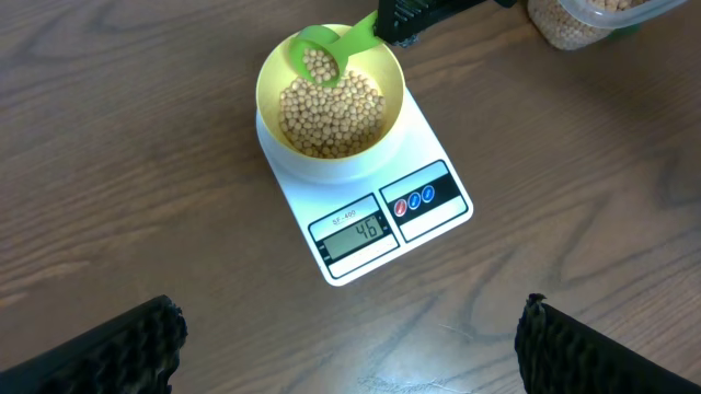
**Question:** Need the closer of the spot at pixel (415, 146) and the spot at pixel (39, 54) to the camera.
**Answer:** The spot at pixel (415, 146)

**Question:** What's the depth of the spot at pixel (457, 221) in this frame in cm?
**Answer:** 32.7 cm

**Question:** From this vantage point, how far off is the spot at pixel (291, 292) in cm?
**Answer:** 32.8 cm

